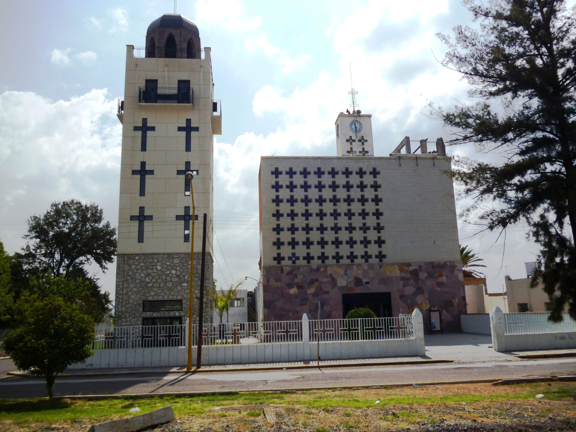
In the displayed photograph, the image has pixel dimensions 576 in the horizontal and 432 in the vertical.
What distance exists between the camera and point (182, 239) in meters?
27.7

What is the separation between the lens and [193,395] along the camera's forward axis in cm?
1277

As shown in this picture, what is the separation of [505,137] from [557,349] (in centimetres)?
1499

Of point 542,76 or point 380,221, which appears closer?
point 542,76

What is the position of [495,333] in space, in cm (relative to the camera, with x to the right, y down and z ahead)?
(1041, 588, 2194)

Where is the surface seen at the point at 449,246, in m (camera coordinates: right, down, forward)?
(12.68, 2.42, 34.31)

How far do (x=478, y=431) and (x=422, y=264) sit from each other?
26737mm

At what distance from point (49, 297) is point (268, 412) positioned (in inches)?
343

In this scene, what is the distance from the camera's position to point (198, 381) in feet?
52.8

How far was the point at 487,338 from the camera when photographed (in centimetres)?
2794

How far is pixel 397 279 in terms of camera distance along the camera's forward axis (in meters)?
33.0

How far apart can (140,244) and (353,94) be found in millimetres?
25050

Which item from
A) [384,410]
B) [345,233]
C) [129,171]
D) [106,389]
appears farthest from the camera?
[345,233]

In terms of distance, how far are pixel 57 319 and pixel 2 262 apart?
2885 centimetres

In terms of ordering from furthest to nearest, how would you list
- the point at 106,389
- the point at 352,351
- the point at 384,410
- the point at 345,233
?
the point at 345,233, the point at 352,351, the point at 106,389, the point at 384,410

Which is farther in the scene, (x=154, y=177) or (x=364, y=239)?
(x=364, y=239)

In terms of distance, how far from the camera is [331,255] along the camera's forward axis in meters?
32.9

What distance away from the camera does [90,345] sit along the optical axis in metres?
18.7

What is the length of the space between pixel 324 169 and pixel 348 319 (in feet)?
50.0

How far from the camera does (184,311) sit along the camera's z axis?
2659cm

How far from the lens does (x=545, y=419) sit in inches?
322

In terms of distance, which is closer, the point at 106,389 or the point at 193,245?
the point at 106,389

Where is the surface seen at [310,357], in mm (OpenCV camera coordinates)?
(1069, 6811, 21125)
